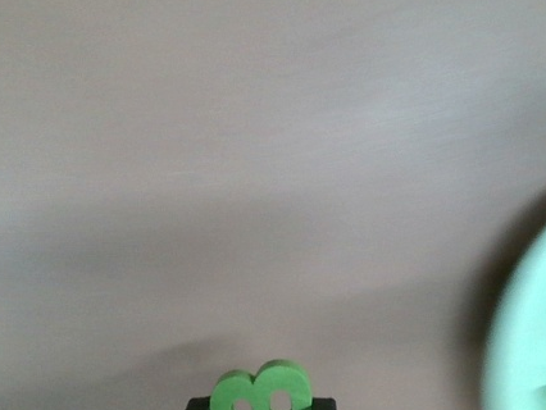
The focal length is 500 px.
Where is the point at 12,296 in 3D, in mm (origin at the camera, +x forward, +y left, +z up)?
(218, 114, -40)

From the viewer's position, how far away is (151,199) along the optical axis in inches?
8.55

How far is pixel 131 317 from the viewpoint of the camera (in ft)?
0.720

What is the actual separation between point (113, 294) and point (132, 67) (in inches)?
3.84

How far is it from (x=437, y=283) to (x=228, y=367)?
10.2cm

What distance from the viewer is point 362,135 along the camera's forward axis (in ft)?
0.714

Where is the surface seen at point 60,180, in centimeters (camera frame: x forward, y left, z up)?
(21.6, 9.0, 1.0)

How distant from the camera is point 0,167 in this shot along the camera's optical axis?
215 millimetres

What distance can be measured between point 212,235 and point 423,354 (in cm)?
11.1

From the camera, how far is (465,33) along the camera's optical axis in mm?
217

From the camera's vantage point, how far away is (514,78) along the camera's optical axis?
0.218m

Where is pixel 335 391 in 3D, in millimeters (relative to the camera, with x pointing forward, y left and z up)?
(222, -29, -86)

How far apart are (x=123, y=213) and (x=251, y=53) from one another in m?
0.088

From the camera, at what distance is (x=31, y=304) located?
21.8 centimetres

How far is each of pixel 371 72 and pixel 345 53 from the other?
0.014 metres

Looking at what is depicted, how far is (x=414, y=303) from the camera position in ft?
0.724

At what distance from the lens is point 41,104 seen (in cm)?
21.5

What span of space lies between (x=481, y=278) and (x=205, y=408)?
0.460 feet
